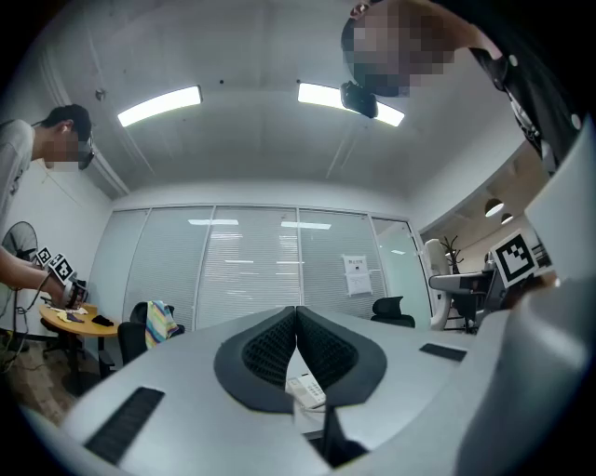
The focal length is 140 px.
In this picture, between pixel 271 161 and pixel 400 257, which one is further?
pixel 271 161

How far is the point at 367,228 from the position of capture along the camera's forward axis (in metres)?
1.856

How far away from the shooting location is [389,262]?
1699 mm

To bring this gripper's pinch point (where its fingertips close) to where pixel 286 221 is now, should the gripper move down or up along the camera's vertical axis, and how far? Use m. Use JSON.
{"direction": "up", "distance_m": 0.269}

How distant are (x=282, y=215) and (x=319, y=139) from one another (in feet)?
4.921

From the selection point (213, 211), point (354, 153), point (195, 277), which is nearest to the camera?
point (195, 277)

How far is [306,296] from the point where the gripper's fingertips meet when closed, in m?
1.371

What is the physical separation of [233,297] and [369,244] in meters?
1.736

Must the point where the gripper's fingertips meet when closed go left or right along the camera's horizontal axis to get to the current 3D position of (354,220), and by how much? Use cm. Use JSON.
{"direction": "right", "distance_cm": 82.0}

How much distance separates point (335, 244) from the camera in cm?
166.9

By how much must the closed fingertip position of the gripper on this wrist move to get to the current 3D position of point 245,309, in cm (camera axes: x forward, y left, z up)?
(112.6, 48.8, -62.4)

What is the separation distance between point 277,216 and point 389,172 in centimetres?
260.2

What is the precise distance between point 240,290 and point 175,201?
5.239 feet

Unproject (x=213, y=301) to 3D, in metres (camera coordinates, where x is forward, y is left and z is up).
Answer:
(1.213, 0.806, -0.621)

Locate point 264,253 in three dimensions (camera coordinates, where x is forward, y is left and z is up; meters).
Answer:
(1.503, 0.329, -0.154)

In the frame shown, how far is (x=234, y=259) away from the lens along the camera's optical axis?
142.5 cm

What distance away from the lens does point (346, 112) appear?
162.9 cm

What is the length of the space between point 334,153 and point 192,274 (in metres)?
2.800

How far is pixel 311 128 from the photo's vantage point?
6.169 ft

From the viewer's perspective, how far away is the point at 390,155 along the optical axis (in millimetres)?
2178

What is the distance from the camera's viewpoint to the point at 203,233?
1.496 meters

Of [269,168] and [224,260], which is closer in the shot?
[224,260]

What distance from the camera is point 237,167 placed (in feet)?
6.587

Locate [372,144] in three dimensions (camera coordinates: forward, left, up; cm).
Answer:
(204.0, -136.5, 169.0)

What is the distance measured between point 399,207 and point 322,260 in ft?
6.152

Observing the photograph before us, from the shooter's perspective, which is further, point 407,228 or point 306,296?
point 407,228

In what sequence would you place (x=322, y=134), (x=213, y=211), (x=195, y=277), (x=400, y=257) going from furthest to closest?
(x=322, y=134) → (x=400, y=257) → (x=213, y=211) → (x=195, y=277)
